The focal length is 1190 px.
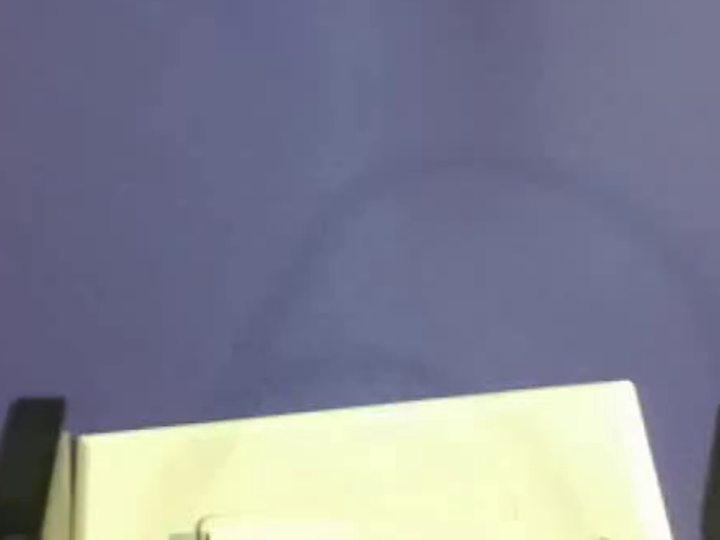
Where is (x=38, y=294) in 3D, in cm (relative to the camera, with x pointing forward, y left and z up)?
(29.9, 8.3, -0.6)

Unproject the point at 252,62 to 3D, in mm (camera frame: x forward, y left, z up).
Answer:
(341, 31, 59)

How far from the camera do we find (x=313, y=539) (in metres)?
0.25

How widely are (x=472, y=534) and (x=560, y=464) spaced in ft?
0.08

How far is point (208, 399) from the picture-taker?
277mm

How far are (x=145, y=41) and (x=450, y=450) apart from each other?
16.4 cm

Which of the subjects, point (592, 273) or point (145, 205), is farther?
point (145, 205)

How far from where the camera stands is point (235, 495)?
0.848 ft

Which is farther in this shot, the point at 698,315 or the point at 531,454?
the point at 698,315

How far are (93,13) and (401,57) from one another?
9.9cm

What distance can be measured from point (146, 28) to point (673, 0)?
0.15 metres

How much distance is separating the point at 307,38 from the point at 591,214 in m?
0.10

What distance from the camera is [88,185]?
12.60 inches

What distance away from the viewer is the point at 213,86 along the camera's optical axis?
33.7 cm

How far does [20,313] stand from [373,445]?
0.10 m

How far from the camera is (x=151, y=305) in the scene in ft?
0.96

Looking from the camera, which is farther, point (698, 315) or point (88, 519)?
point (698, 315)

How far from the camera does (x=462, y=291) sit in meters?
0.29

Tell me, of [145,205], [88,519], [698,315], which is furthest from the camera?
[145,205]

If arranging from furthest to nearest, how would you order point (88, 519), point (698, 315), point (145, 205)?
point (145, 205) → point (698, 315) → point (88, 519)

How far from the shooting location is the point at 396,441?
263mm

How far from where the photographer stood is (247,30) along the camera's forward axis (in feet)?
1.15

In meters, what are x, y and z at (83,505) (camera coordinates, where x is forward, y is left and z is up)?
(0.260, 0.062, -0.053)
